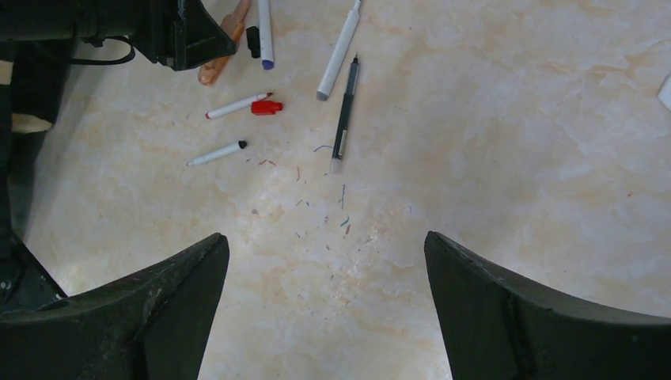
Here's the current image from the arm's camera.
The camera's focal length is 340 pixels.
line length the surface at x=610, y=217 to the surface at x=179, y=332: 301 millimetres.
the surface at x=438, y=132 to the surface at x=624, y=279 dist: 180 millimetres.
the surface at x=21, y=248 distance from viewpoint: 519 millimetres.
